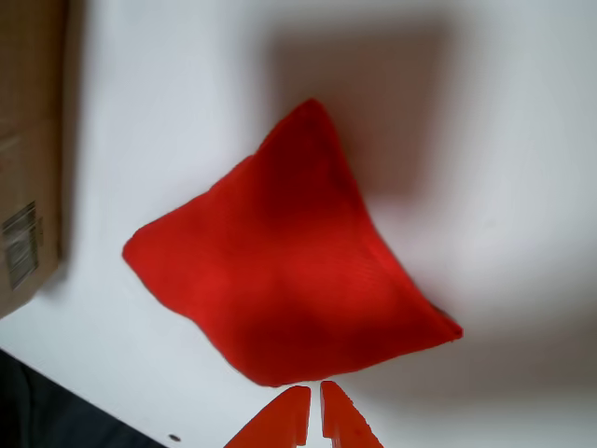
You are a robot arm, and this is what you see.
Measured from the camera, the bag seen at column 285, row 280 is 0.11 meters away.
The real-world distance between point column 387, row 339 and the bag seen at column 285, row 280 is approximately 0.04 meters.
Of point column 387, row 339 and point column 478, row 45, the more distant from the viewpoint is point column 387, row 339.
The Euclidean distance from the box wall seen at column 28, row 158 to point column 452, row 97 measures 0.13 meters.
